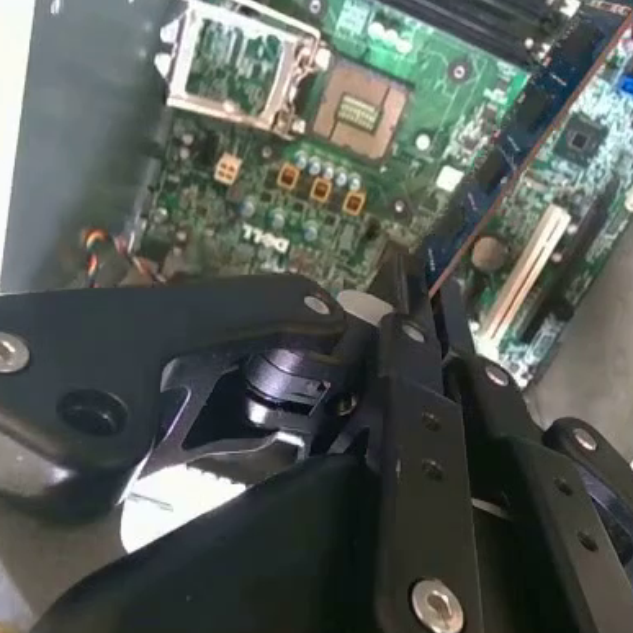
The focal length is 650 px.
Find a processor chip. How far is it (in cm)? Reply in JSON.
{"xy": [365, 102], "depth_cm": 32.4}
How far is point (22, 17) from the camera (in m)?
0.175
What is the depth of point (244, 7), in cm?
29.4
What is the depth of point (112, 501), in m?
0.069
